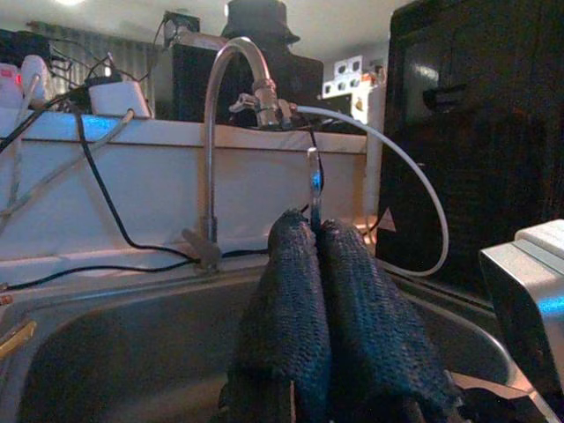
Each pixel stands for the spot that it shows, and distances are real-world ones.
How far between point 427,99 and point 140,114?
0.429 meters

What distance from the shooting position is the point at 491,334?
0.416 metres

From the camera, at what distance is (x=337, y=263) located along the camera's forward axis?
7.5 centimetres

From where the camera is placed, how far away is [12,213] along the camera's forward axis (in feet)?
1.525

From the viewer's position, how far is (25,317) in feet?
1.349

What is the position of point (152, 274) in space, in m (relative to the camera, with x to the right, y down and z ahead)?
(-0.206, 0.095, 0.547)

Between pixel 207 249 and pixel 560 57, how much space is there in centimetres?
50.3

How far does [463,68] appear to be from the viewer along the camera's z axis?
1.608 feet

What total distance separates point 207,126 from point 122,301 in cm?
27.4

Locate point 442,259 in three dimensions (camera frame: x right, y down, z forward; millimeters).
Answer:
(229, 67, 508)

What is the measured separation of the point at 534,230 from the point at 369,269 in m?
0.074

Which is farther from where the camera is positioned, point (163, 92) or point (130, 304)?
point (163, 92)

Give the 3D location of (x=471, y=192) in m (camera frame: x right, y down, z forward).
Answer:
(0.265, -0.030, 0.498)

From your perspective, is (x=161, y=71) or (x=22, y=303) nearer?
(x=22, y=303)

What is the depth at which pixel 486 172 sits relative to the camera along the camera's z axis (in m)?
0.477

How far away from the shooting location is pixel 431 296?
51.7 centimetres

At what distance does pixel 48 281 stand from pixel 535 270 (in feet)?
1.869

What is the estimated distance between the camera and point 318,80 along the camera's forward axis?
2.330 feet

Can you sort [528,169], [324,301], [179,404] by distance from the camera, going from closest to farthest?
[324,301]
[528,169]
[179,404]

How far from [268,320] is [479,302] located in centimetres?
52.1

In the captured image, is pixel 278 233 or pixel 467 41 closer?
pixel 278 233

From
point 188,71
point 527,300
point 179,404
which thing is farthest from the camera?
point 188,71

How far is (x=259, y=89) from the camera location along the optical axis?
0.379 meters
